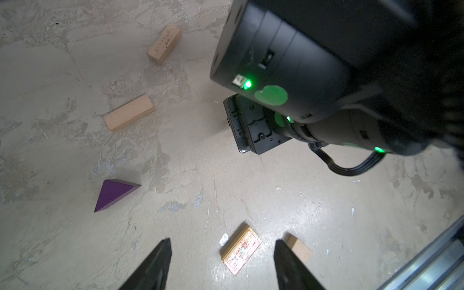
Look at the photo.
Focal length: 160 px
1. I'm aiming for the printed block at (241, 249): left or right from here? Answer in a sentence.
To line up with the printed block at (241, 249), the gripper must shift right.
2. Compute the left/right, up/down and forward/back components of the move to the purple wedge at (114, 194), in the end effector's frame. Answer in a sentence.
Move 14.6 centimetres to the left, 7.5 centimetres down and 10.8 centimetres forward.
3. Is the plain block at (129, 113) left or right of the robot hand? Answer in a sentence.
With the gripper as reference, the plain block at (129, 113) sits to the left.
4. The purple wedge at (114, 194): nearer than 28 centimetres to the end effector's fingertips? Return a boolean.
True
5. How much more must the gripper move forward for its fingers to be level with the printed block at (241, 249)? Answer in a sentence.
Looking down the gripper's axis, the fingertips are behind the printed block at (241, 249) by 8.4 centimetres.
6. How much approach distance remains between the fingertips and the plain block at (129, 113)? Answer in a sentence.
Along the tool axis, the plain block at (129, 113) sits beyond the tool tip by 19.4 centimetres.
